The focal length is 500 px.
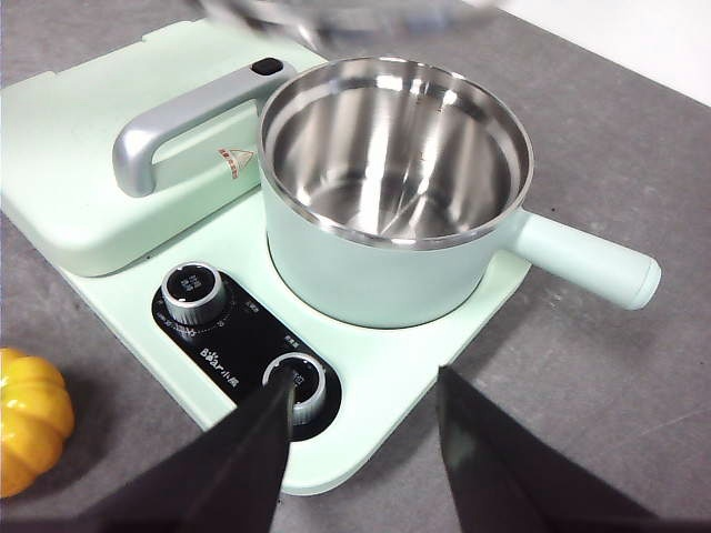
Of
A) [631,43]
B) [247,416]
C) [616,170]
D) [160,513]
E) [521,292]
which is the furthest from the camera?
[631,43]

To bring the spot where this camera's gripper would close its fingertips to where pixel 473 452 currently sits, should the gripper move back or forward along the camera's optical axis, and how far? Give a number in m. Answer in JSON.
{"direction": "back", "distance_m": 0.032}

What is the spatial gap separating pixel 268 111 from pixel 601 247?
0.201 m

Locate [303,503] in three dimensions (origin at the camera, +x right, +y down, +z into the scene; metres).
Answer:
(-0.035, 0.140, 0.295)

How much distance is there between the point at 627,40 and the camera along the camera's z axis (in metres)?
0.619

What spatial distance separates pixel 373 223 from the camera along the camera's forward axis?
1.141 feet

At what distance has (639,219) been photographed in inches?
18.45

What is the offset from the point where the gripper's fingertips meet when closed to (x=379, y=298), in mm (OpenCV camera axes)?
(7, -11, 157)

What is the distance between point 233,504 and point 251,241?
0.267 metres

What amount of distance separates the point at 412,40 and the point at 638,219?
34.4 centimetres

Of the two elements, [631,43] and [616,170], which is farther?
[631,43]

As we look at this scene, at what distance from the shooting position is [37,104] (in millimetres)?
350

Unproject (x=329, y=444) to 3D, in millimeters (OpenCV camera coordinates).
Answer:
(-18, 94, 262)

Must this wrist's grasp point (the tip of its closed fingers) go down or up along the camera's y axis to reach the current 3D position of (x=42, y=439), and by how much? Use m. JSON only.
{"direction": "down", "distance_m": 0.063}

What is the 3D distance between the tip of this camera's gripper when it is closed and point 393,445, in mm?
216

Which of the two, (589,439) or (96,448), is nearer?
(96,448)

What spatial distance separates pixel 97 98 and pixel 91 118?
0.024 m

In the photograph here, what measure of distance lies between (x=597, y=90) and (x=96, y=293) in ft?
1.870

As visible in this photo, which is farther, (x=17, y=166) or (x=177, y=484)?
(x=17, y=166)

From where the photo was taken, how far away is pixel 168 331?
290mm

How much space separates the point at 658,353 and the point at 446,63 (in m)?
0.397

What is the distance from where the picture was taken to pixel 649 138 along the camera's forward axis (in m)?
0.548

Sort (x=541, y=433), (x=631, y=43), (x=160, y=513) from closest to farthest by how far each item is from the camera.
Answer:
(x=160, y=513) → (x=541, y=433) → (x=631, y=43)

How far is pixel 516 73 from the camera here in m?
0.600

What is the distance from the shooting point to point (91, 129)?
33.9 cm

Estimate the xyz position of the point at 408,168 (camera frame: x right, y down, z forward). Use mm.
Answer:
(31, -67, 349)

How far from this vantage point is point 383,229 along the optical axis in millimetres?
346
